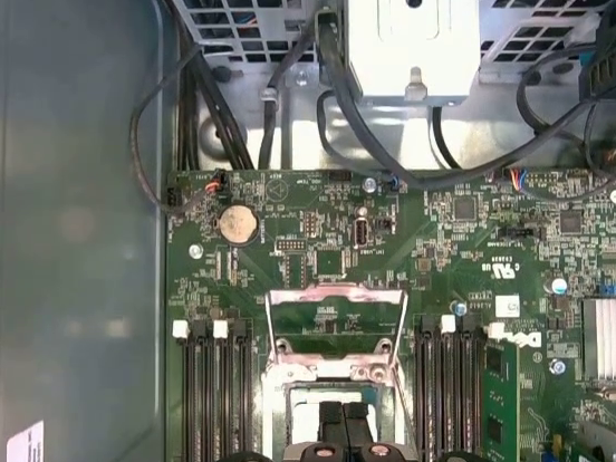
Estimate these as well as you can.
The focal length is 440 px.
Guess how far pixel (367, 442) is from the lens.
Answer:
12.1 centimeters from the camera.
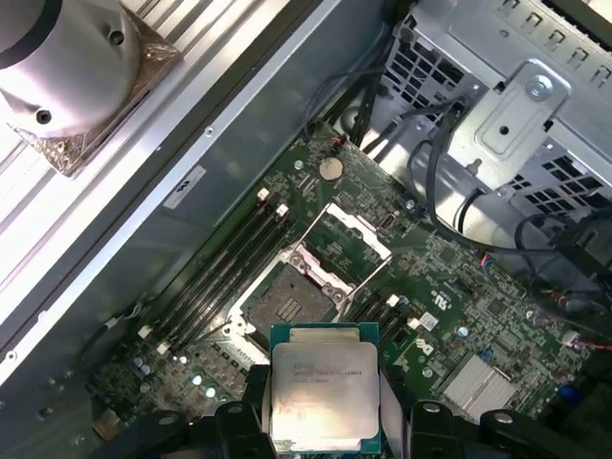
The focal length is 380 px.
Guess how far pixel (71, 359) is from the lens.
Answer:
25.6 centimeters from the camera.
